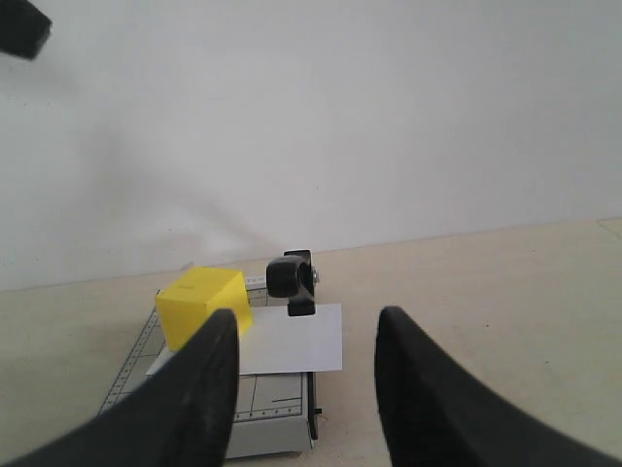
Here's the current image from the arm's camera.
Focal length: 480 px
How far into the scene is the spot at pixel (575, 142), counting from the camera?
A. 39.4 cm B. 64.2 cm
B
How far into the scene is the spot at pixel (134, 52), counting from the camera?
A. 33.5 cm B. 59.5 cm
B
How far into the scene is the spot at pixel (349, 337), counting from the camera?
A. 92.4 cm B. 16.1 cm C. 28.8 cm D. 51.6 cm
D
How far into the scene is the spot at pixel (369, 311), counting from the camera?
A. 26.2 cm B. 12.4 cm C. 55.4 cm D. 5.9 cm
C
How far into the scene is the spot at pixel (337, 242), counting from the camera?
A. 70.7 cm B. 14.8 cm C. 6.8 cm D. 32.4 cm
A
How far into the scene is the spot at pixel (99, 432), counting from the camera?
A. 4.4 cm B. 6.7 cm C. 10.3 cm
B
